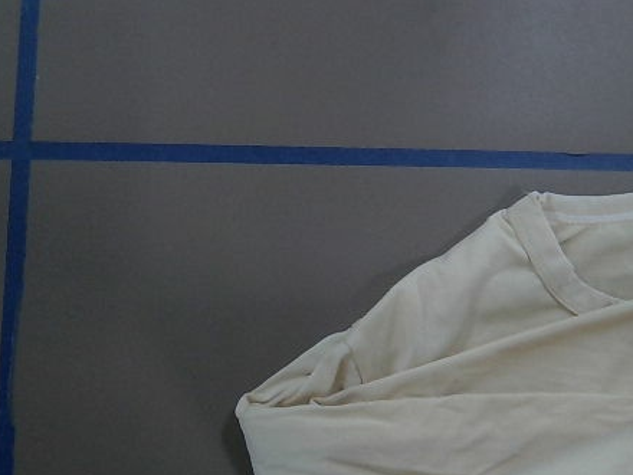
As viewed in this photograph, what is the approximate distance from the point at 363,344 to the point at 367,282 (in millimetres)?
35

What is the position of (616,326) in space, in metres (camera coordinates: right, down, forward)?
(0.163, 0.048, 0.358)

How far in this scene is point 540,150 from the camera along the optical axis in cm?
38.1

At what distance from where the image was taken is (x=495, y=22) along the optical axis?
15.53 inches

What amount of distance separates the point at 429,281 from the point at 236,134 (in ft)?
0.44

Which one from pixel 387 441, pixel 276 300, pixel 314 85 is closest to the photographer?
pixel 387 441

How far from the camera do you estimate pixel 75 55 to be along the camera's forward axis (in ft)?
1.25

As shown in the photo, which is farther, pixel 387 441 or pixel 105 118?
pixel 105 118

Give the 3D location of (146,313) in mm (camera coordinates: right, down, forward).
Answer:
(-91, 40, 355)

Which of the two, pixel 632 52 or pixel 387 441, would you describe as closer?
pixel 387 441

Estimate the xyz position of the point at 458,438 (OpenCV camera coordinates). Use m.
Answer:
(0.075, 0.106, 0.345)

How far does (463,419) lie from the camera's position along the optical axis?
13.65 inches

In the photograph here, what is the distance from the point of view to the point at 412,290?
0.35m

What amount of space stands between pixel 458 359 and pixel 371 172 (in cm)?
11.3

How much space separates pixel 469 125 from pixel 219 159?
0.14m

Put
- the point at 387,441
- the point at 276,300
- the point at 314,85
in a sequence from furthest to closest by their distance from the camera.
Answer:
the point at 314,85 → the point at 276,300 → the point at 387,441

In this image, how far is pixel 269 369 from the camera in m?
0.35

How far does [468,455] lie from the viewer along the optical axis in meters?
0.34

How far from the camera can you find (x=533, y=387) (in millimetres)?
351

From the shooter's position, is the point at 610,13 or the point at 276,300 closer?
the point at 276,300

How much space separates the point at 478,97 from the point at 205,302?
193 mm

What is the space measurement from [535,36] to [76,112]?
0.868ft

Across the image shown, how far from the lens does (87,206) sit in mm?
364
